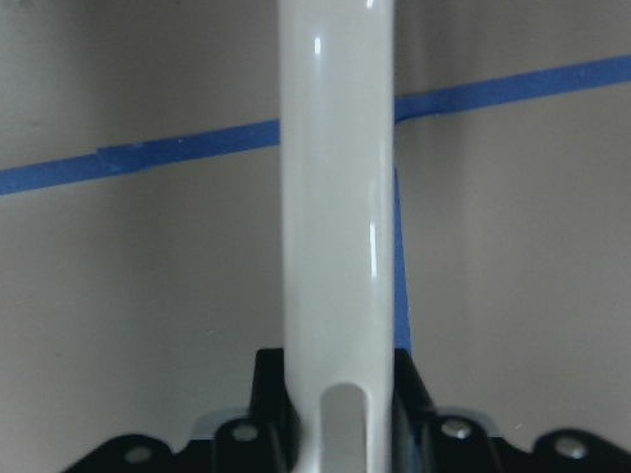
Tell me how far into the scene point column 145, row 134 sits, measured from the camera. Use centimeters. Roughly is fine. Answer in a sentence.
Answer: Point column 145, row 134 lies at roughly 21 centimeters from the camera.
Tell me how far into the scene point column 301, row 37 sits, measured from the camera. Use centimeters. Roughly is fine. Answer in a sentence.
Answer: Point column 301, row 37 lies at roughly 12 centimeters from the camera.
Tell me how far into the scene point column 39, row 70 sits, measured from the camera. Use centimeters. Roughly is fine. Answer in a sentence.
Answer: Point column 39, row 70 lies at roughly 20 centimeters from the camera.
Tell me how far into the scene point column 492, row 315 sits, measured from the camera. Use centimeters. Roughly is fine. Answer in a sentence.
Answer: Point column 492, row 315 lies at roughly 27 centimeters from the camera.
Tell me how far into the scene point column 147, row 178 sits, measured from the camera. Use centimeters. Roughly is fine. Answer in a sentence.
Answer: Point column 147, row 178 lies at roughly 22 centimeters from the camera.
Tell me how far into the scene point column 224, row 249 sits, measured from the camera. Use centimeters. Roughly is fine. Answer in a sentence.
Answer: Point column 224, row 249 lies at roughly 25 centimeters from the camera.
